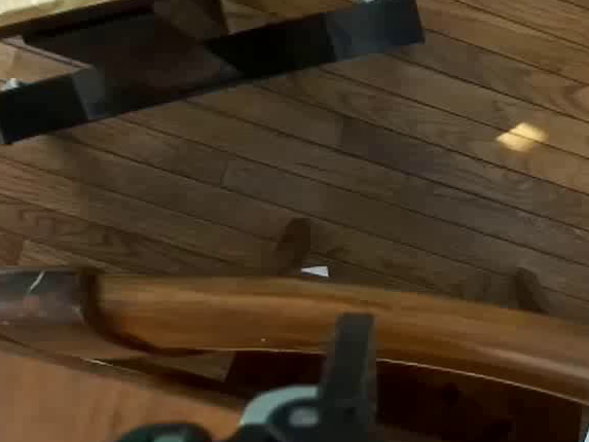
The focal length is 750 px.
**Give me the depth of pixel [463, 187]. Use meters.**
~1.25 metres

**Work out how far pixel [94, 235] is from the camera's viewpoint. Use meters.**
~1.32 metres

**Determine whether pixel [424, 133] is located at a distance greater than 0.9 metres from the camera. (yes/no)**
yes

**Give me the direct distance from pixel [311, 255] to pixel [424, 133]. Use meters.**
~0.28 metres

